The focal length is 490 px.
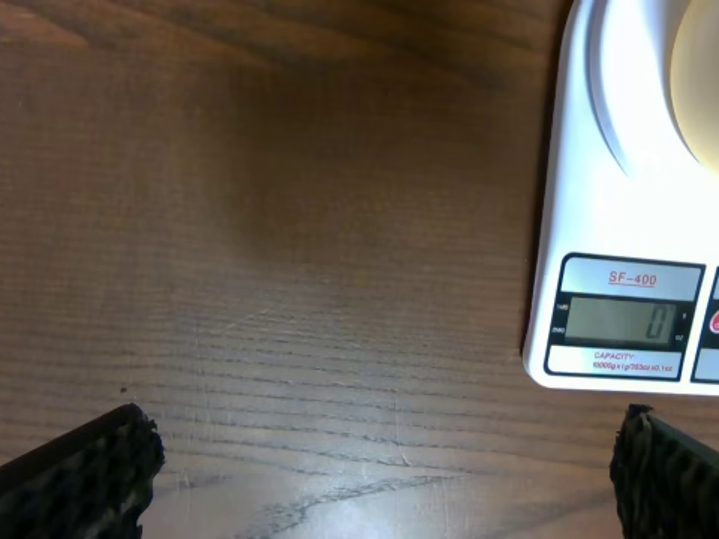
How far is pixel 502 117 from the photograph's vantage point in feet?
0.71

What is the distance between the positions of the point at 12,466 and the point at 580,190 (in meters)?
0.20

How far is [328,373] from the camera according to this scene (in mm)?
220

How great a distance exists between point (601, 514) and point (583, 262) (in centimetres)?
13.2

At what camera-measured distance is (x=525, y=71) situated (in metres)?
0.22

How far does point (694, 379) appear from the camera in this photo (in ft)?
0.71

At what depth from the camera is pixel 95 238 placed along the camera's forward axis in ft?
0.69

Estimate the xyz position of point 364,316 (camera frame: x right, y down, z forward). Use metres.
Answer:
(0.003, 0.021, 0.219)

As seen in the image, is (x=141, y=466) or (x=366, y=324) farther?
(x=366, y=324)

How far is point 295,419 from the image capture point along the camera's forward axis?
221 millimetres

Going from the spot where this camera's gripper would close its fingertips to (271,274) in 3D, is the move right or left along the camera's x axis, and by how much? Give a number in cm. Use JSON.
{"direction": "left", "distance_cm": 4.3}

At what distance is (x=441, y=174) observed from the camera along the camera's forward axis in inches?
8.55

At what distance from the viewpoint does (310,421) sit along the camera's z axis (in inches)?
8.71

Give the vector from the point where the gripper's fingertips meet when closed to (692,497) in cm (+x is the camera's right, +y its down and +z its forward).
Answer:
(4.7, 0.2, -2.2)

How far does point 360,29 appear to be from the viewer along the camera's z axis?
21.1 cm

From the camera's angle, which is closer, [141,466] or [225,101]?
[141,466]

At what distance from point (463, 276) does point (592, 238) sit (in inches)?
2.26

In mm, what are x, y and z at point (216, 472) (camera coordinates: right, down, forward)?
(-63, 90, 220)

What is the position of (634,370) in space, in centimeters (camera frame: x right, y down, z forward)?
(12.5, 4.6, 21.3)

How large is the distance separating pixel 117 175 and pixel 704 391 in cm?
28.0

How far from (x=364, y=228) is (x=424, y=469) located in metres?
0.12

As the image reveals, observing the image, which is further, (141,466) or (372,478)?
(372,478)

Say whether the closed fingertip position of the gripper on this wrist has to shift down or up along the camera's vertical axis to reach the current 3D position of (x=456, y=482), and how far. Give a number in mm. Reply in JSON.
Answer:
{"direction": "down", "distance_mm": 68}

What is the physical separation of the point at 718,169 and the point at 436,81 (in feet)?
0.39

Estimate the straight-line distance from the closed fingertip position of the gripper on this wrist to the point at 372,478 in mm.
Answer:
144
